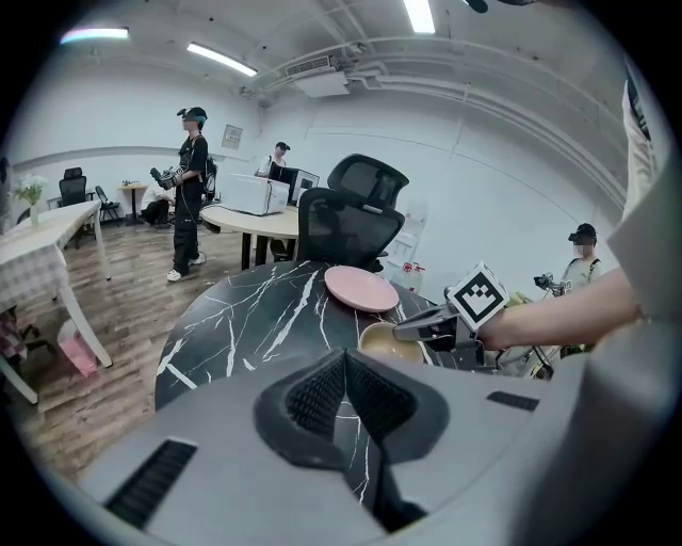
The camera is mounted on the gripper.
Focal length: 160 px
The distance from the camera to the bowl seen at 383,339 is 0.30 metres.
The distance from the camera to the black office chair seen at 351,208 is 0.59 metres.
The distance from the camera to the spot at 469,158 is 1.50 metres.
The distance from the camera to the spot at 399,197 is 2.05 metres.
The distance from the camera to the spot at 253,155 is 3.33 metres.
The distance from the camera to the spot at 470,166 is 1.52 metres.
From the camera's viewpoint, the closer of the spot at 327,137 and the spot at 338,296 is the spot at 338,296.
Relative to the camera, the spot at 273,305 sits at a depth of 0.36 metres.
